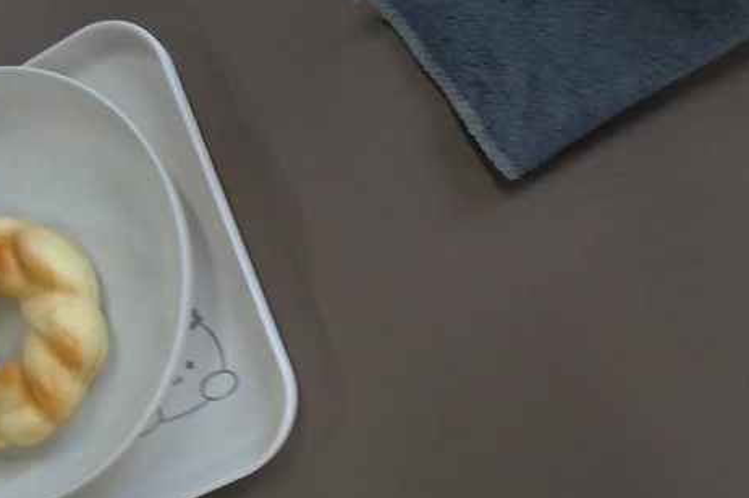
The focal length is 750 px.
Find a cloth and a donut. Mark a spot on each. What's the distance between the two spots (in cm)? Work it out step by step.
Cloth: pixel (552, 4), depth: about 29.6 cm
Donut: pixel (8, 405), depth: about 31.0 cm
Offset in the image plane: about 27.6 cm
Depth offset = 31.0 - 29.6 = 1.4 cm
Total distance = sqrt(offset in the image plane^2 + depth offset^2) = sqrt(27.6^2 + 1.4^2) = 27.6 cm
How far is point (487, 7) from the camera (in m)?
0.301
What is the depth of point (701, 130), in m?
0.290
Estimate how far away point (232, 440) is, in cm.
32.5
